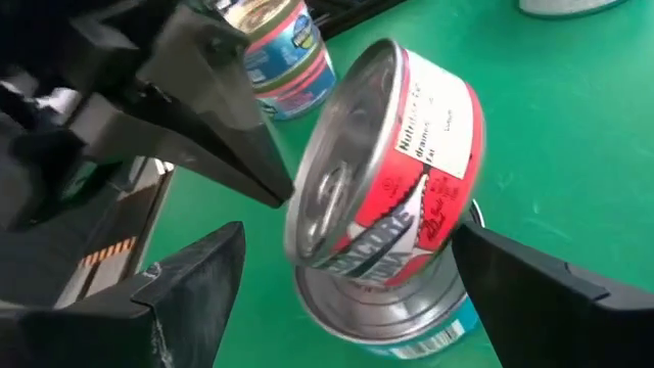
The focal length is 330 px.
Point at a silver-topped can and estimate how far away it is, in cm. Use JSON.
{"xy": [391, 164], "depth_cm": 8.9}
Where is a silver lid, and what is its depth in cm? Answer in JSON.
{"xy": [325, 163], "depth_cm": 13.1}
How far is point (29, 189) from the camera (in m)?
0.13
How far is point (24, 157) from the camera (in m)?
0.14
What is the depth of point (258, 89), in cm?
27.4
